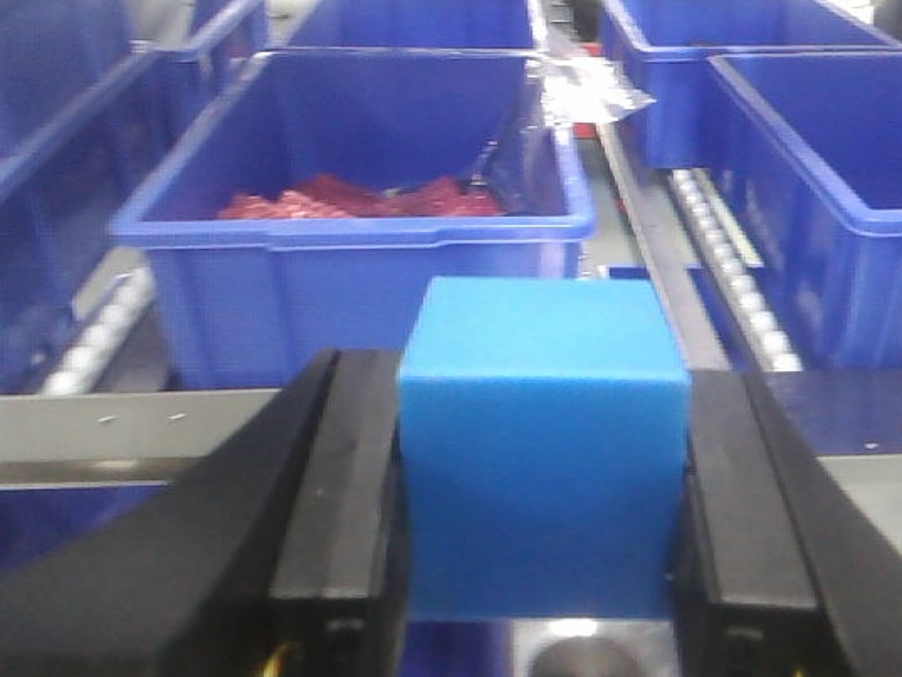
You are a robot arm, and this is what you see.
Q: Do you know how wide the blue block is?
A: 3.3 centimeters
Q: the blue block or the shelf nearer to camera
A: The blue block
